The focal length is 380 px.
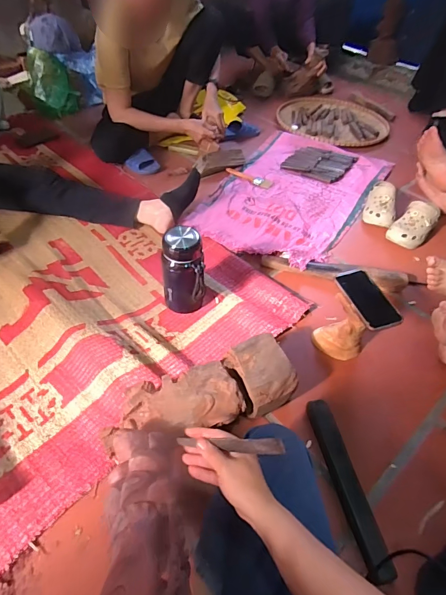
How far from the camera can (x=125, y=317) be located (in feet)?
2.97

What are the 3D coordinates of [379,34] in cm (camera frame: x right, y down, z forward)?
(85.1, -143.2, 201.9)

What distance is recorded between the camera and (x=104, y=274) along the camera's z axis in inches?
39.77

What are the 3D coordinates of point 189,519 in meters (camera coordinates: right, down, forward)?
(-0.052, 0.345, 0.590)

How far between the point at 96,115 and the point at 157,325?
1155mm

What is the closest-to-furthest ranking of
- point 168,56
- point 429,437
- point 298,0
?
point 429,437 → point 168,56 → point 298,0

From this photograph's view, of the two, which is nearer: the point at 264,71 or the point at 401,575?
the point at 401,575

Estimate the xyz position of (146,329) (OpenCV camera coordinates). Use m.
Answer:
(-0.181, 0.076, 0.887)

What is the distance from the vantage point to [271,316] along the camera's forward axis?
93.5 cm

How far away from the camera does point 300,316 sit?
94.0 cm

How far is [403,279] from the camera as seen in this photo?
0.98 m

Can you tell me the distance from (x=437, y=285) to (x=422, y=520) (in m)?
0.53

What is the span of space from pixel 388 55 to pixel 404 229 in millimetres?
1499

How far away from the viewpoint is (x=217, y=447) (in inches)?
19.55

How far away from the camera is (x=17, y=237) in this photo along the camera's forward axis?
1.10 meters

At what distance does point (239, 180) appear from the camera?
1.33 metres

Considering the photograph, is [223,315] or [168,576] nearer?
[168,576]

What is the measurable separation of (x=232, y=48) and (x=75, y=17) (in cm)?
69.0

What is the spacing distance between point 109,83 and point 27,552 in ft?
4.35

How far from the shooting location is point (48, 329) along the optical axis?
839 millimetres

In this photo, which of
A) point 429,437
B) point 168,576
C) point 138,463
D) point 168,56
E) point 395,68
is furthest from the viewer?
point 395,68

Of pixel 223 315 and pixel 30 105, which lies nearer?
pixel 223 315

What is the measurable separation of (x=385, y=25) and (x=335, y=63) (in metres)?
0.29
